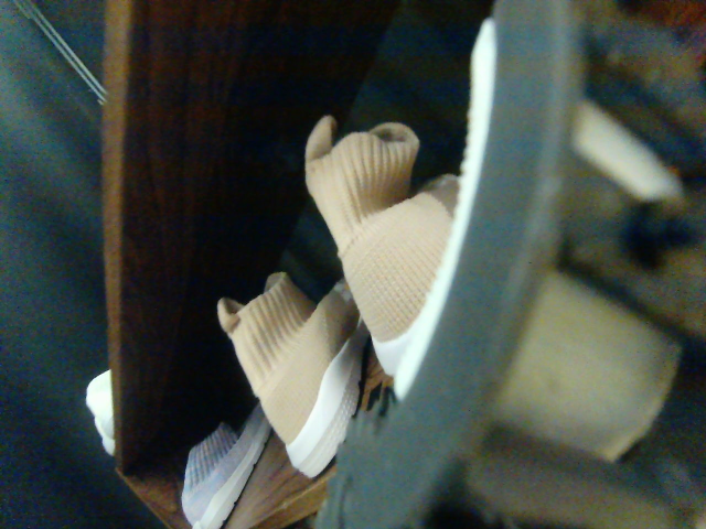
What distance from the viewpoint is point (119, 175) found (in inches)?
4.52

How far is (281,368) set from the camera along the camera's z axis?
5.38 inches

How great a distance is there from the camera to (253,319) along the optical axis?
0.147 m

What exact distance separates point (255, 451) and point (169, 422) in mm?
110

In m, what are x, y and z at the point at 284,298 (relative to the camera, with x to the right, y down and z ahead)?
(-0.022, 0.027, 0.156)

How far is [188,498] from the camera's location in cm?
26.1

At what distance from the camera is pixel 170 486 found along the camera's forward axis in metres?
0.307

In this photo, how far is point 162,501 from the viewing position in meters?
0.298

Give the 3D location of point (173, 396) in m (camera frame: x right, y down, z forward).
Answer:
(-0.134, 0.133, 0.278)

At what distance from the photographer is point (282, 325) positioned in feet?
0.486

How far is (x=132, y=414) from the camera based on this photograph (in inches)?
9.35

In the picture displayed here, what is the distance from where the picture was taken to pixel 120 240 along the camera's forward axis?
132mm

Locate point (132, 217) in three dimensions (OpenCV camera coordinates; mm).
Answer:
(-79, -10, 129)
